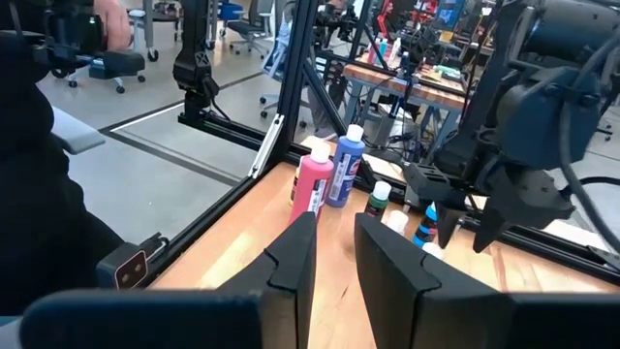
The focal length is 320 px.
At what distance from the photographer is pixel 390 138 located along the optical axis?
2947mm

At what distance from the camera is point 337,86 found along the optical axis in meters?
2.026

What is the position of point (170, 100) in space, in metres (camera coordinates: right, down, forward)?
(-1.321, -0.688, 3.012)

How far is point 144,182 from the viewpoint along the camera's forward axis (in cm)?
188.7

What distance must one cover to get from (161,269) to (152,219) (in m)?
1.373

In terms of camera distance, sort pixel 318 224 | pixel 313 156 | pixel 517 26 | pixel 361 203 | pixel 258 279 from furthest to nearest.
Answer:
pixel 361 203, pixel 318 224, pixel 313 156, pixel 517 26, pixel 258 279

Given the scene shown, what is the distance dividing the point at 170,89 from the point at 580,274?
11.240ft

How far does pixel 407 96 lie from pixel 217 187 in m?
1.271

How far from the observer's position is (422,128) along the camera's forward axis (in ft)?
9.413

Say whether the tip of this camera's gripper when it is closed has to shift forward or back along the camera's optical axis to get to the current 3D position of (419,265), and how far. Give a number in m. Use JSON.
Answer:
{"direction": "back", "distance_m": 0.041}

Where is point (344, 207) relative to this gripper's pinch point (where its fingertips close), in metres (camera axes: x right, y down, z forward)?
(0.061, 0.053, 0.523)

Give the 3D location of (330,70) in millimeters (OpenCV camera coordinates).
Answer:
(142, -651, 2015)

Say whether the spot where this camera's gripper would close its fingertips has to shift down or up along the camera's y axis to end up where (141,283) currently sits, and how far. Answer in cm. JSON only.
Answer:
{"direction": "down", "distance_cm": 12.0}

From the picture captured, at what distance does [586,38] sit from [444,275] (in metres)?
0.328

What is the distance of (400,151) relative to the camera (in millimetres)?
2681

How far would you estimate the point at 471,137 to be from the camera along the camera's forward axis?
567 mm

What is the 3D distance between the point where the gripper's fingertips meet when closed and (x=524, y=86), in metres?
0.241

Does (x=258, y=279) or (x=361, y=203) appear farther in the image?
(x=361, y=203)

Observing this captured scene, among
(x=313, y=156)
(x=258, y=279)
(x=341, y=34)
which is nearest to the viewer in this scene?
(x=258, y=279)

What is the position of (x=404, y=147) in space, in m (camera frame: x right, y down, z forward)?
(0.834, -0.210, 2.737)

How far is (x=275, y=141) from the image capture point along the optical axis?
0.684 metres

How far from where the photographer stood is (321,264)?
19.22 inches

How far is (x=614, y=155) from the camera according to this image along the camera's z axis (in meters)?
4.195

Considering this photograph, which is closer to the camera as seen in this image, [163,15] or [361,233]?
[361,233]

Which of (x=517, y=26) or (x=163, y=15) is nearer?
(x=517, y=26)

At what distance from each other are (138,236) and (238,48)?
424.2cm

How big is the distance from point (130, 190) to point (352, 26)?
168.3 centimetres
